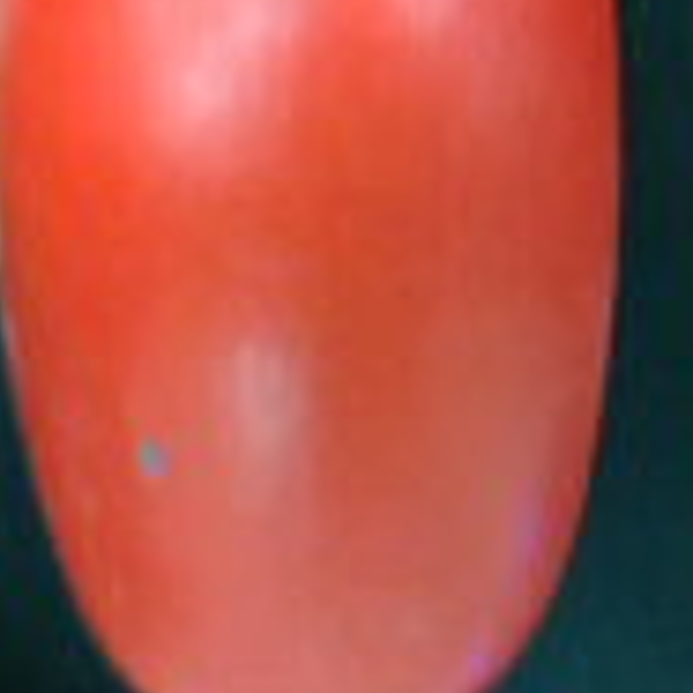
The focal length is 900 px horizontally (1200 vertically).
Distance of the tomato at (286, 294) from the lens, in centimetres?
5.9
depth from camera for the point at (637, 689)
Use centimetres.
13.7
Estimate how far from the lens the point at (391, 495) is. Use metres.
0.066
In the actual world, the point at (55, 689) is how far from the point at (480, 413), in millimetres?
90
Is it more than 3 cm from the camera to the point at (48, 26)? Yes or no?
Yes.
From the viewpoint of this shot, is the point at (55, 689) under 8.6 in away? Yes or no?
Yes.
